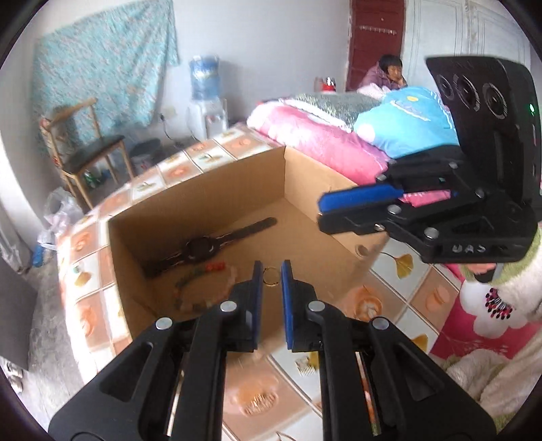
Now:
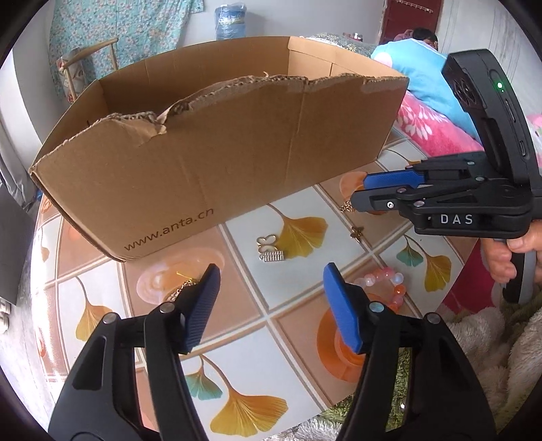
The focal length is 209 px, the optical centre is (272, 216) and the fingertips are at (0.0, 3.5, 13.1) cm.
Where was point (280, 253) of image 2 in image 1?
[312, 368]
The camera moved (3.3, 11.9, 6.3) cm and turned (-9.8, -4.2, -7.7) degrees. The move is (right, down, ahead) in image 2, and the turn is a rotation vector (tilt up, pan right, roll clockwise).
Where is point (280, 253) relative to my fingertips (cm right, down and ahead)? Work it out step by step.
Match in image 1: (312, 368)
Lens distortion: too large to triangulate
Estimated depth ≈ 15.5 cm
Right of the camera = (x - centre x) · depth / focal length = (280 - 272) · 15.5 / 209 = 0.6 cm
Down from the camera = (y - centre y) · depth / focal length = (253 - 216) · 15.5 / 209 = 2.7 cm
Offset = (right, down, depth) - fingertips = (0.6, 2.7, 15.5) - (0.0, 3.5, 13.1) = (0.6, -0.8, 2.4) cm
Between the fingers? no
